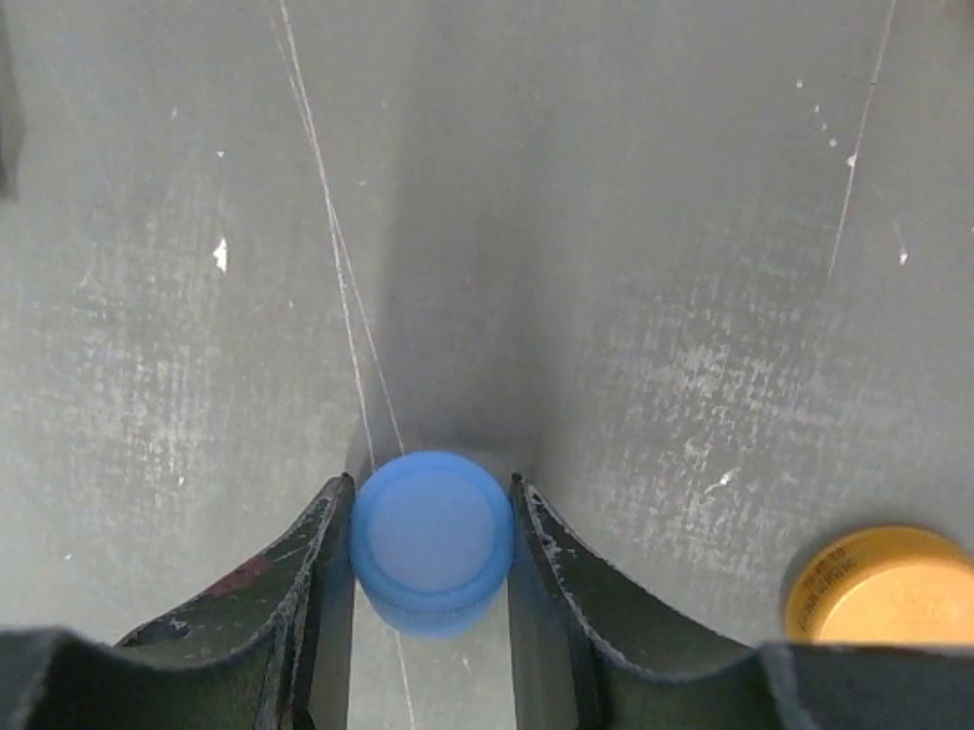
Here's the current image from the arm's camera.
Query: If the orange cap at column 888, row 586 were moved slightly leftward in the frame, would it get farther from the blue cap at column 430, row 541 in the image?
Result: no
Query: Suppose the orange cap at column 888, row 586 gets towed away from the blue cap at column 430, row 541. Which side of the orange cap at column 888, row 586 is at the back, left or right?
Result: left
